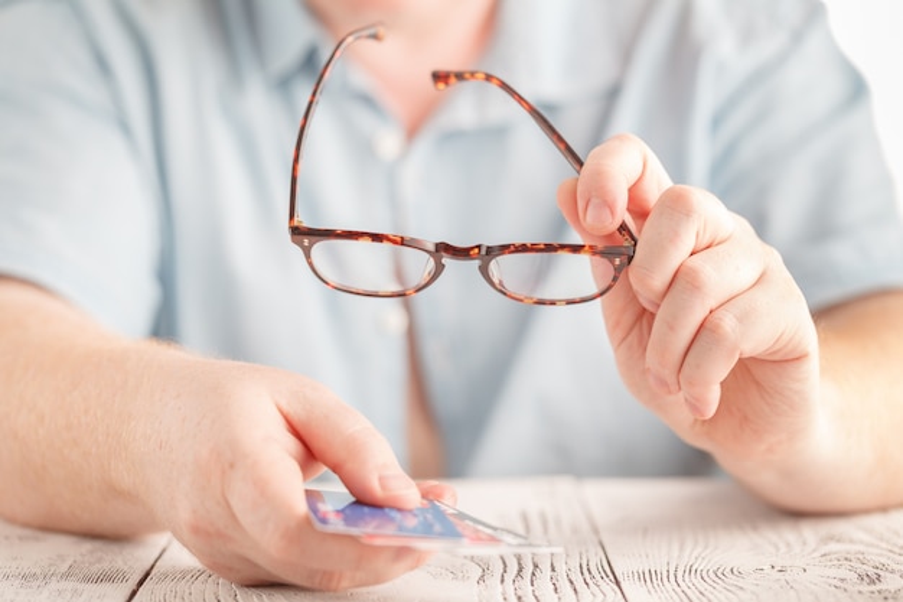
1. how long is the tortoiseshell eyeglass frame at (447, 250) actually, not in the image
Measure in inches. Format: JSON
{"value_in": 5.4}
2. I'd like the distance from the camera to the blue credit card at (378, 517). Measure in inches. Format: JSON
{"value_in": 23.1}
3. What distance separates the tortoiseshell eyeglass frame at (447, 250) from the camera? Measure in inches. Format: JSON
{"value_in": 26.1}
